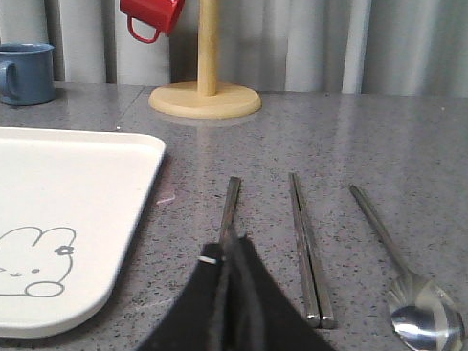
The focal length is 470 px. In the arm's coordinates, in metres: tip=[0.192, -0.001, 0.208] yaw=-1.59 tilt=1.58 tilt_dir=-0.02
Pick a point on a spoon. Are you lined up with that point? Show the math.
Spoon: pixel (406, 285)
Spot straight below the gripper: below the image
Gap right in the image ≈ 0.100 m
Gap up in the image ≈ 0.133 m
Image right, in the arm's axes = (cos(yaw), sin(yaw)) = (cos(-1.59), sin(-1.59)) = (-0.019, -1.000)
Image up, in the arm's axes = (-sin(yaw), cos(yaw)) = (1.000, -0.019)
Move = gap right × image right + gap up × image up = 0.100 × (-0.019, -1.000) + 0.133 × (1.000, -0.019) = (0.131, -0.103) m
Goal = tip + move = (0.192, -0.001) + (0.131, -0.103) = (0.323, -0.104) m
Length of the move = √(0.131² + (-0.103)²) = 0.167 m
Lined up (within 0.02 m)? 0.167 ≥ 0.02, so no
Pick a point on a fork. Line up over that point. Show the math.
Fork: pixel (231, 208)
Spot straight below the gripper: below the image
Gap right in the image ≈ 0.001 m
Gap up in the image ≈ 0.218 m
Image right, in the arm's axes = (cos(yaw), sin(yaw)) = (cos(-1.59), sin(-1.59)) = (-0.019, -1.000)
Image up, in the arm's axes = (-sin(yaw), cos(yaw)) = (1.000, -0.019)
Move = gap right × image right + gap up × image up = 0.001 × (-0.019, -1.000) + 0.218 × (1.000, -0.019) = (0.218, -0.005) m
Goal = tip + move = (0.192, -0.001) + (0.218, -0.005) = (0.410, -0.006) m
Length of the move = √(0.218² + (-0.005)²) = 0.218 m
Lined up before moving (within 0.02 m)? 0.218 ≥ 0.02, so no
